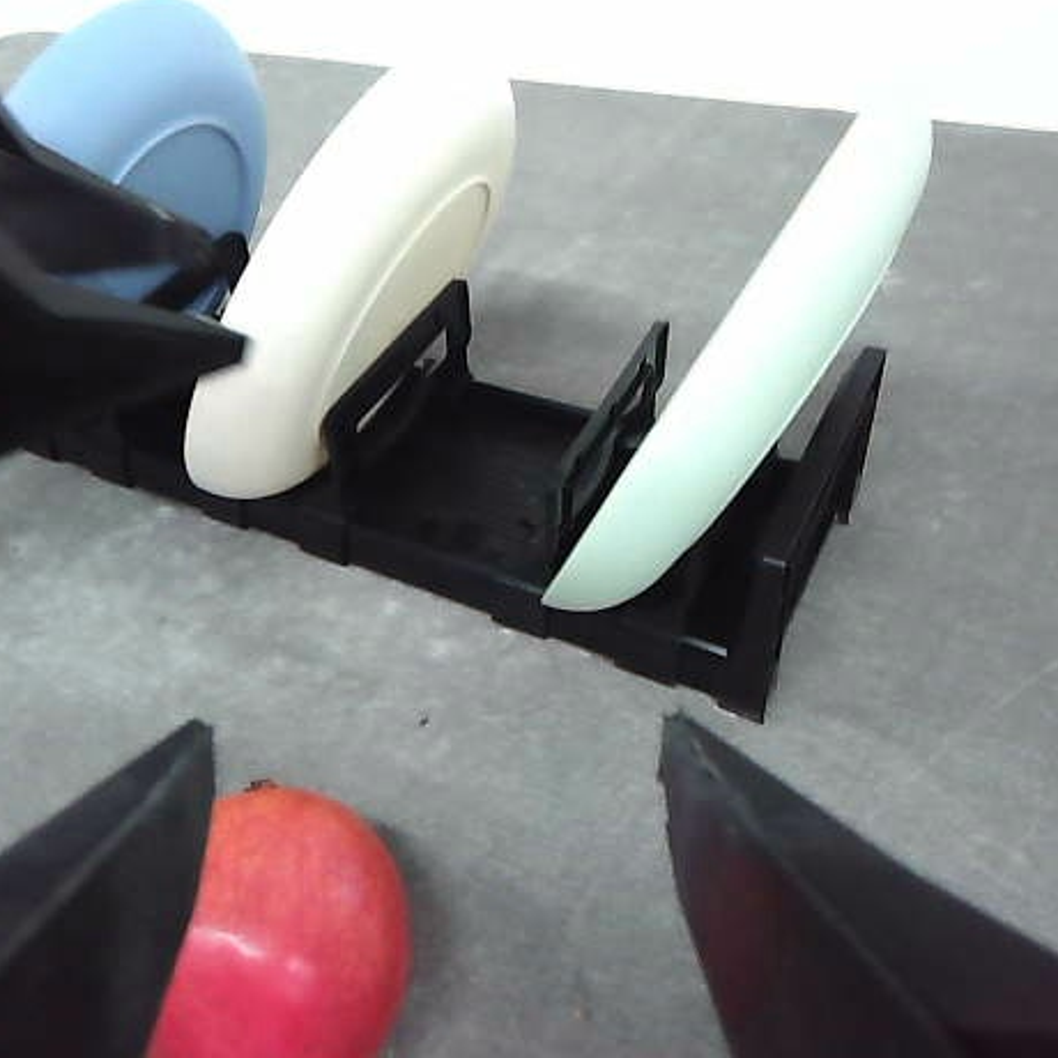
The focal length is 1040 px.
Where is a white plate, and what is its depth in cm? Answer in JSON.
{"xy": [810, 288], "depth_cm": 25.3}
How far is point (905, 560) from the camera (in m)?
0.40
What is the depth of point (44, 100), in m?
0.36
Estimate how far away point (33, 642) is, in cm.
42.2
